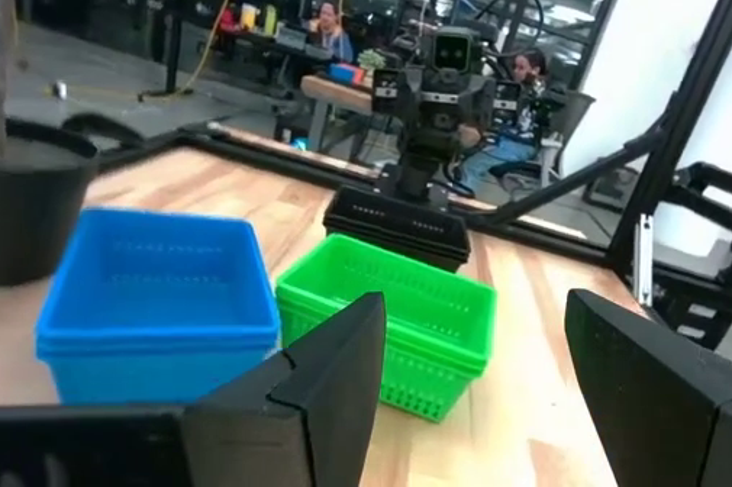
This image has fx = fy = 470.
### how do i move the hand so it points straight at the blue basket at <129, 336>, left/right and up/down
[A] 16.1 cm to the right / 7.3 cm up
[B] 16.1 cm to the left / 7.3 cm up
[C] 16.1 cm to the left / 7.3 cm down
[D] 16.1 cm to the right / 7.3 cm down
[C] 16.1 cm to the left / 7.3 cm down

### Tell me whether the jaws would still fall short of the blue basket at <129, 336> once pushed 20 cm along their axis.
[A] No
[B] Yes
[A] No

